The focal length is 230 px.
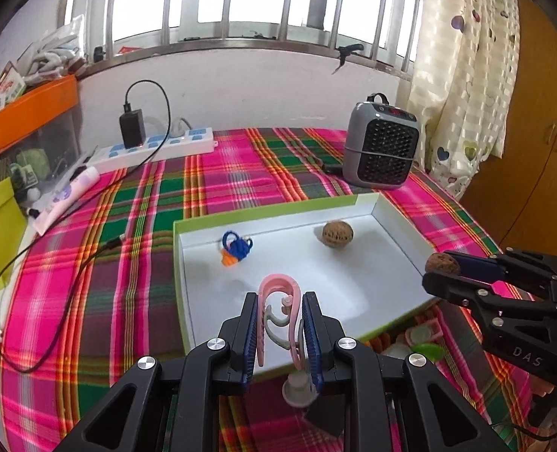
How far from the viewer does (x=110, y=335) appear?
5.57 inches

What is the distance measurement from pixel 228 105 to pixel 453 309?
0.587 m

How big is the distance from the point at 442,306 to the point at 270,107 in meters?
0.553

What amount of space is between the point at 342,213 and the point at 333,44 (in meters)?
0.510

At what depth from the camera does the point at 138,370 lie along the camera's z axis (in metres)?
0.054

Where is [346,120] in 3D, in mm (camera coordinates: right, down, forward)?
(199, -315, 613)

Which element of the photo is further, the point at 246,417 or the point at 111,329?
the point at 111,329

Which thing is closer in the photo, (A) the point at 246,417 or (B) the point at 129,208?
(A) the point at 246,417

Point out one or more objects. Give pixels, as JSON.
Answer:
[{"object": "pink hook", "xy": [280, 311]}]

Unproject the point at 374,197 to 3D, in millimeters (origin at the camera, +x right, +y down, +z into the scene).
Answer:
(120, -37, 271)

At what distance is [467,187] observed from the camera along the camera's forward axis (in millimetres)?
777

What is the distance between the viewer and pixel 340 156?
42.7cm

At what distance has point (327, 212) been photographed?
0.259 meters

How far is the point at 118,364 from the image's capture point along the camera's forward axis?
12.5 cm

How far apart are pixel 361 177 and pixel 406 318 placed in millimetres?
213

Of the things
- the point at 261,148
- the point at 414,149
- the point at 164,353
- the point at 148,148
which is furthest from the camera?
the point at 261,148

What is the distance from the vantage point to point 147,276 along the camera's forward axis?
19.1 centimetres

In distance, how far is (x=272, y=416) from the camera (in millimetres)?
117
